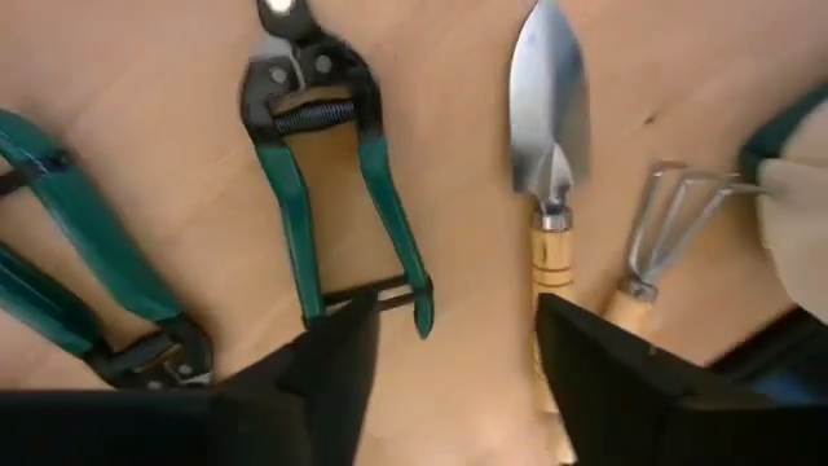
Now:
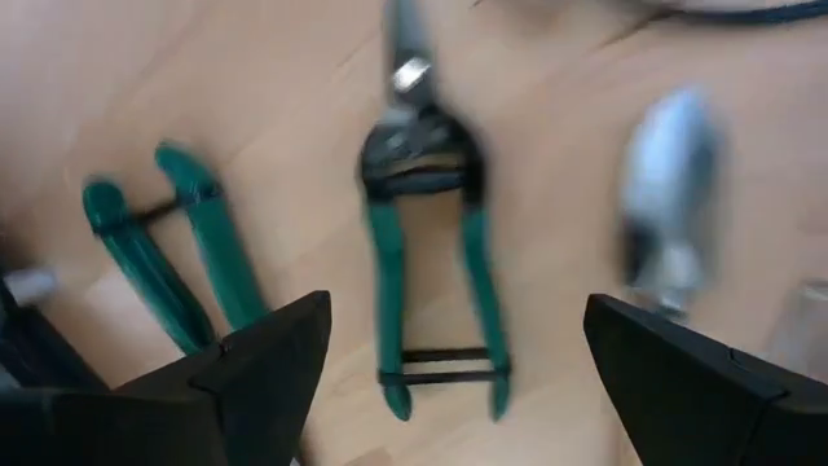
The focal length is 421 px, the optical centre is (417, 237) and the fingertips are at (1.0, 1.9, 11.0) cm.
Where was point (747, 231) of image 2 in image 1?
[605, 129]
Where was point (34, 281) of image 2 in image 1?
out of view
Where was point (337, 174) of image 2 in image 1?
[215, 119]
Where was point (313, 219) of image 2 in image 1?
[196, 175]
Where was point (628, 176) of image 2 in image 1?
[505, 92]
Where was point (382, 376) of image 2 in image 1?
[308, 322]
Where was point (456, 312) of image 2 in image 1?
[367, 245]
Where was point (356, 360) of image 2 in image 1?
[277, 314]
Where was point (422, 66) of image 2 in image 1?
out of view
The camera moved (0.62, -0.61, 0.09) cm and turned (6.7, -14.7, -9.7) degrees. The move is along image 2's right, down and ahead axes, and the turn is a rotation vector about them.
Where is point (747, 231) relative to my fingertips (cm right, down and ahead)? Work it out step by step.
Same point in image 1: (605, 129)
Lens distortion: small
With the camera's turn undone = (605, 129) rotated by (-6.7, 14.7, 9.7) degrees = (764, 214)
Shift in x = 764 - 747 = 17 px
Pixels from centre = 764 - 417 = 347 px
Depth = (focal length * move right - pixels from centre * move ahead) / shift = (421 * 0.62 - 347 * 0.09) / 17 = (261.02 - 31.23) / 17 = 229.79 / 17 = 13.5 cm
Right of the camera = (x - centre x) * depth / focal length = (747 - 417) * 13.5 / 421 = 10.6 cm
Down from the camera = (y - centre y) * depth / focal length = (231 - 237) * 13.5 / 421 = -0.2 cm
From the fingertips = (right, down, depth) - fingertips = (10.6, -0.2, 13.5) - (1.0, 1.9, 11.0) = (9.6, -2.1, 2.5) cm
Between the fingers? no
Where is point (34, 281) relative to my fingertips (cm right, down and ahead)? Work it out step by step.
Same point in image 1: out of view, so can't triangulate
Estimated depth ~ 19.3 cm
Right of the camera ~ -17.9 cm
Down from the camera ~ 2.1 cm
From the fingertips = (right, down, depth) - fingertips = (-17.9, 2.1, 19.3) - (1.0, 1.9, 11.0) = (-18.9, 0.2, 8.3) cm
Between the fingers? no
